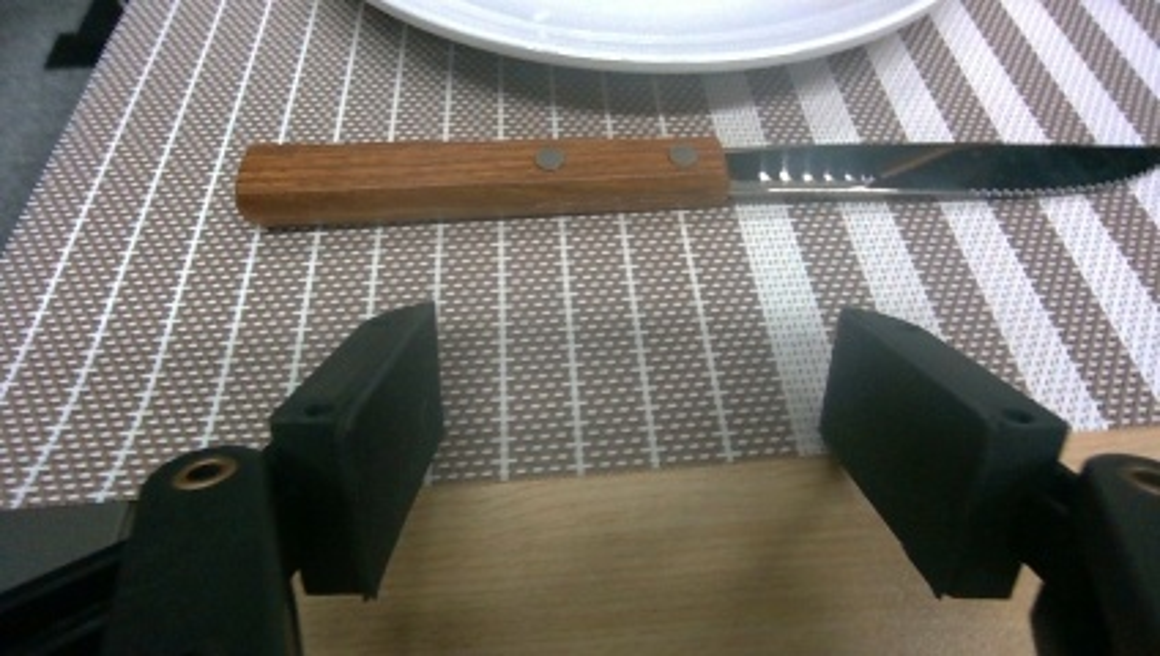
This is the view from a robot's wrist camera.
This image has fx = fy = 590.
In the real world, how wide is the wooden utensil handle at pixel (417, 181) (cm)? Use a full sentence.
Side to side, the width of the wooden utensil handle at pixel (417, 181) is about 1.5 cm.

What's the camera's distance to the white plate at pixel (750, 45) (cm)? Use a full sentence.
The distance between the lens and the white plate at pixel (750, 45) is 12.9 cm.

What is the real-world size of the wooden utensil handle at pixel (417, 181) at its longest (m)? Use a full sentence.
The physical length of the wooden utensil handle at pixel (417, 181) comes to roughly 0.096 m.

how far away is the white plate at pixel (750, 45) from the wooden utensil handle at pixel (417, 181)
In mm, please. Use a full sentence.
As the crow flies, the wooden utensil handle at pixel (417, 181) to the white plate at pixel (750, 45) is 78 mm.

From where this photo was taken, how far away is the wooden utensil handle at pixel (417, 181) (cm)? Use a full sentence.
The depth of the wooden utensil handle at pixel (417, 181) is 11.6 cm.

